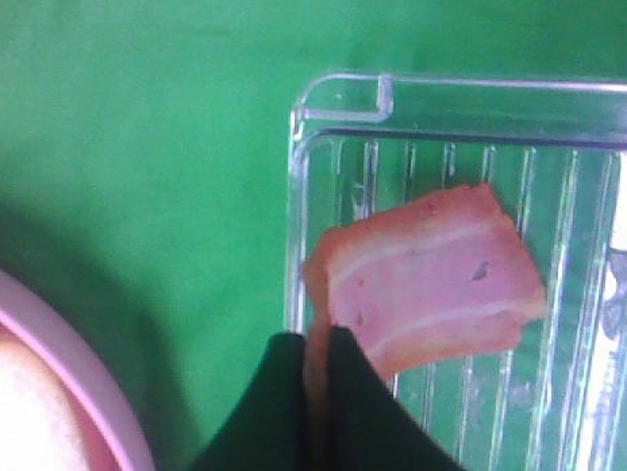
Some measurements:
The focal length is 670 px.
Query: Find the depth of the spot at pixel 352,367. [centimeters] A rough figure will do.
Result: 10 cm.
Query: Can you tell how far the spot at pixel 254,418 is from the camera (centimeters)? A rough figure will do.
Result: 9 cm.
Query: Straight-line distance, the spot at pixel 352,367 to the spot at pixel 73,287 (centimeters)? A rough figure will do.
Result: 15 cm.
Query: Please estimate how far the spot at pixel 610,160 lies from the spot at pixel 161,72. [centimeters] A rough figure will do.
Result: 13 cm.
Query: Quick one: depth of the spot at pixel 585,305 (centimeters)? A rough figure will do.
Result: 21 cm.
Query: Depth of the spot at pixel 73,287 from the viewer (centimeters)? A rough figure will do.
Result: 22 cm.
